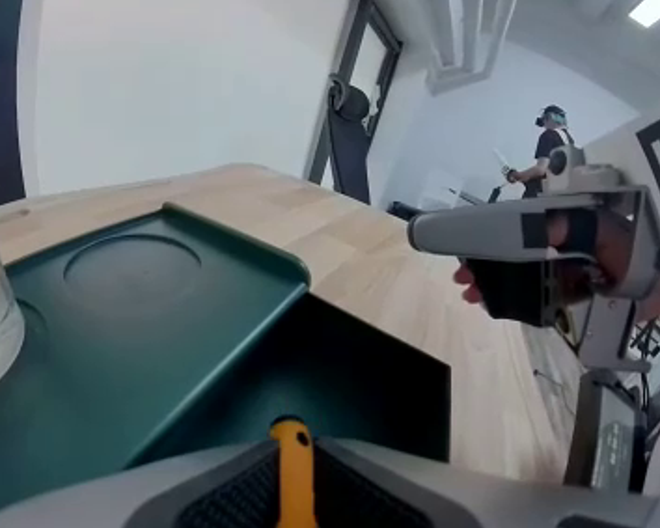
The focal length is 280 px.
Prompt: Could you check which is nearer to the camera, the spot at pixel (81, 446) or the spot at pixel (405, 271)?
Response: spot at pixel (81, 446)

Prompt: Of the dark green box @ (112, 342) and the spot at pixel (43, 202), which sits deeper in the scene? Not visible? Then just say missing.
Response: spot at pixel (43, 202)

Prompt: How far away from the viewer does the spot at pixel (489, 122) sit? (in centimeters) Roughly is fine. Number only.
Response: 269

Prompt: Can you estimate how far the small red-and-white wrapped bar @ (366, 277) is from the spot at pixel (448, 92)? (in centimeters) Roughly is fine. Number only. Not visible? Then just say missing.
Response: missing

